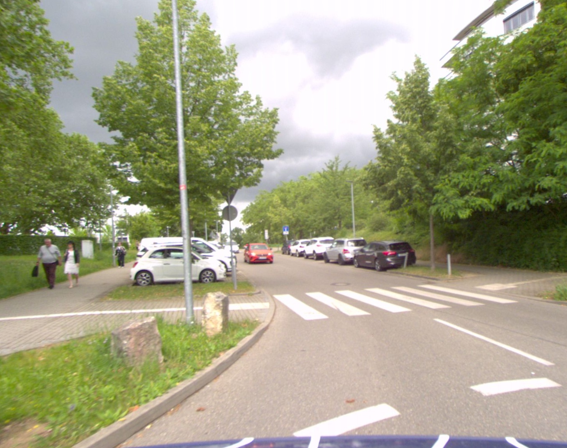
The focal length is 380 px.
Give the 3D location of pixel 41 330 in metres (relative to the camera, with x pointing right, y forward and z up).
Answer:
(-4.75, 7.89, -2.12)

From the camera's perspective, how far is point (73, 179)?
33.1m

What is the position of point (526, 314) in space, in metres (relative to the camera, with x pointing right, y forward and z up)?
(5.53, 8.03, -2.05)

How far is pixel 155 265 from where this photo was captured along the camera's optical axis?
1469 cm

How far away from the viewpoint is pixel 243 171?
12295 mm

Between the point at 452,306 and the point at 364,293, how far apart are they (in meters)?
3.37

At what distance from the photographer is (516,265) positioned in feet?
47.7

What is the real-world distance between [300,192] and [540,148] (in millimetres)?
66644

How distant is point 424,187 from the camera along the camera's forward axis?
15.4 m

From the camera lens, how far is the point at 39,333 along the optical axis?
756 cm

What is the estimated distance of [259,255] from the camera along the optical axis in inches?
1026

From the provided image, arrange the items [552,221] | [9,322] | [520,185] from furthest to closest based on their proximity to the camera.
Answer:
1. [552,221]
2. [520,185]
3. [9,322]

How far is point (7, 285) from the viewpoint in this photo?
14236 millimetres

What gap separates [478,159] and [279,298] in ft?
29.0

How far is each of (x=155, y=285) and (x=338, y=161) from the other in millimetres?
28014

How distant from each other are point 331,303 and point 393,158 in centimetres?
691

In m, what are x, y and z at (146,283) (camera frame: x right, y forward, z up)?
(-5.01, 14.61, -2.26)

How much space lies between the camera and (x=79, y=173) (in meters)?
33.3

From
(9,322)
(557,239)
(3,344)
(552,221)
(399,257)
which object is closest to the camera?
(3,344)

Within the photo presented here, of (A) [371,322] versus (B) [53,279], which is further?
(B) [53,279]

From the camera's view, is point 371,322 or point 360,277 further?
point 360,277

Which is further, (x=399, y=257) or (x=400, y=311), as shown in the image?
(x=399, y=257)

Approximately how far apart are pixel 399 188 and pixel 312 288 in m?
5.19
